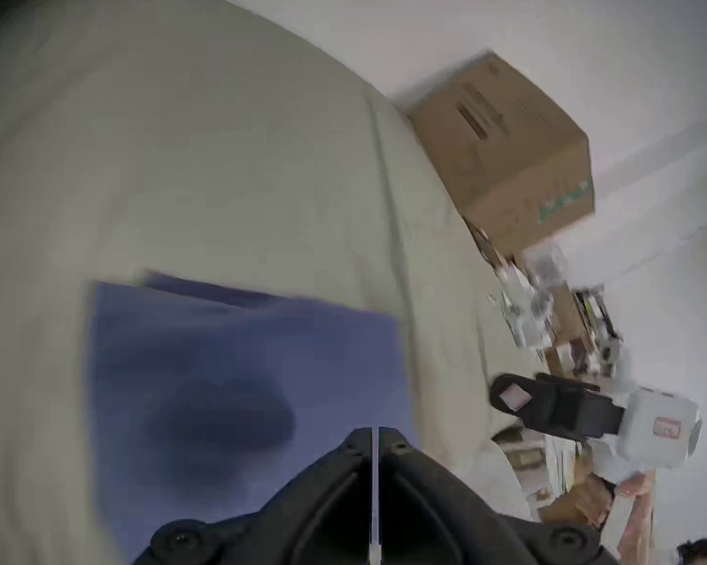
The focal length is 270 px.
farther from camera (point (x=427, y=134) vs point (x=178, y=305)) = point (x=427, y=134)
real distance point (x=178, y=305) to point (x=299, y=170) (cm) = 23
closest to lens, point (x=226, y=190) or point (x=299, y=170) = point (x=226, y=190)
